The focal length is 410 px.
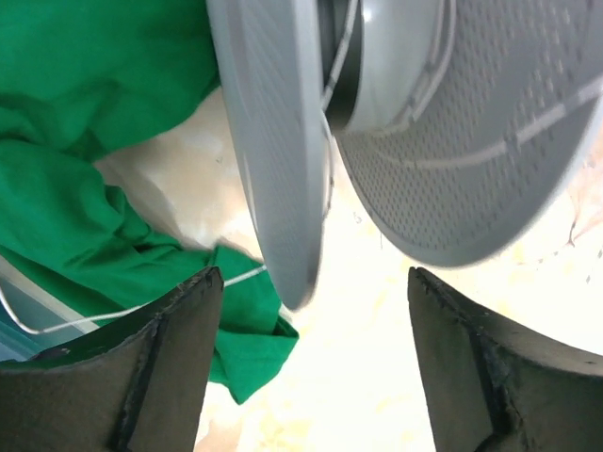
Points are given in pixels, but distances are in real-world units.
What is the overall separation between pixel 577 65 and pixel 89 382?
4.20 inches

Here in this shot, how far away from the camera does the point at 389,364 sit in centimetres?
30.5

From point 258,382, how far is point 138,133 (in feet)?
0.550

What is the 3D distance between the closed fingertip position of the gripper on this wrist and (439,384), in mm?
56

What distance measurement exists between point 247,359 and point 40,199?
0.143m

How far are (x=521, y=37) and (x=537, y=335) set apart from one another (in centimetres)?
6.8

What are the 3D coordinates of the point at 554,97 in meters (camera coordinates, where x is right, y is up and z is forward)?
(0.056, 0.028, 0.087)

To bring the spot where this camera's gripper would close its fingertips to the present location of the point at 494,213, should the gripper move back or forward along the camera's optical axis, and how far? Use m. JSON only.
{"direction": "back", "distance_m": 0.032}

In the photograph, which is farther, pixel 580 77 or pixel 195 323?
pixel 195 323

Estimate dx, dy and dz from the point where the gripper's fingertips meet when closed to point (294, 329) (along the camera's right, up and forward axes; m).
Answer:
(-0.010, -0.051, 0.130)

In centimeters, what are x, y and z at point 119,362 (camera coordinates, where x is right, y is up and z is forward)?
(-3.3, -2.4, 7.4)

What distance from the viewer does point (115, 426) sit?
0.072 metres

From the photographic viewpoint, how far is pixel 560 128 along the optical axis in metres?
0.088

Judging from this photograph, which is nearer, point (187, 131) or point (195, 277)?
point (195, 277)

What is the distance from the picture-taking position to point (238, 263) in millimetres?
265

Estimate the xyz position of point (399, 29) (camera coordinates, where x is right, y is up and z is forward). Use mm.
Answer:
(31, 63, 128)

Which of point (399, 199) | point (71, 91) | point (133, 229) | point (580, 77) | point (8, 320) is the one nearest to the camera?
point (580, 77)

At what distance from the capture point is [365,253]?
0.283m

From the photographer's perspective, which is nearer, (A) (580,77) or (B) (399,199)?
(A) (580,77)

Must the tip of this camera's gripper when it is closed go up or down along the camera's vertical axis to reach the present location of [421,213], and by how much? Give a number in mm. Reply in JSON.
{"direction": "up", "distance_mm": 24}

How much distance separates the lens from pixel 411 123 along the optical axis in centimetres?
14.8

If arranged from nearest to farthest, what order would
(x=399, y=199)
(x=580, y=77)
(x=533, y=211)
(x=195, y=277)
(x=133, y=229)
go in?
1. (x=580, y=77)
2. (x=533, y=211)
3. (x=195, y=277)
4. (x=399, y=199)
5. (x=133, y=229)

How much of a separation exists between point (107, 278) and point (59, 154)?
0.251ft

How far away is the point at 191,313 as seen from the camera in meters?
0.114

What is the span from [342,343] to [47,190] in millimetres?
208

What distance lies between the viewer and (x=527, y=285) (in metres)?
0.307

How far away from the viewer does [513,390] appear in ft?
0.225
